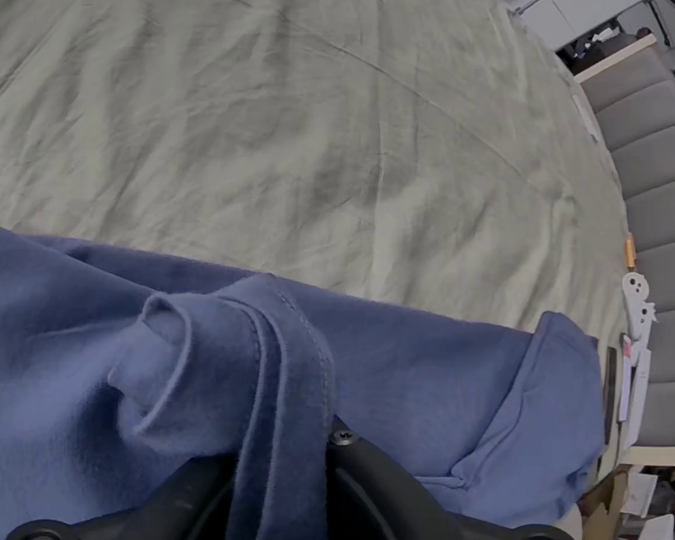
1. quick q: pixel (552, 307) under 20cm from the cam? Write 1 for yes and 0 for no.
0
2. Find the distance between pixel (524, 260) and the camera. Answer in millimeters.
263mm.
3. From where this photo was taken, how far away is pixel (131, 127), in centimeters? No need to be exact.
11cm.
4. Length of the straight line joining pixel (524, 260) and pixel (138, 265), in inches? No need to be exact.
11in.
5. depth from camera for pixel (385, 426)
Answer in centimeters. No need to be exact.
14cm.
